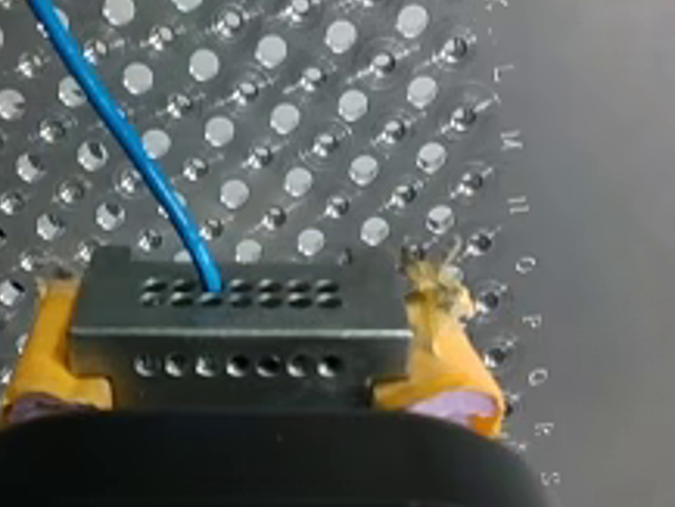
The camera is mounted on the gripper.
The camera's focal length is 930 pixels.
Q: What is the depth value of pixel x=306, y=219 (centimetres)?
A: 29 cm
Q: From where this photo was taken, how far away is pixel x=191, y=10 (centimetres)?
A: 26 cm
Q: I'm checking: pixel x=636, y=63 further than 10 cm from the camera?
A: Yes
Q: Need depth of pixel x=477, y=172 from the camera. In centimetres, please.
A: 28 cm
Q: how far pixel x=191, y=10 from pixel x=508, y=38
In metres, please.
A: 0.09 m
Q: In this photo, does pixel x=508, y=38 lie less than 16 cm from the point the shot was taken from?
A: No
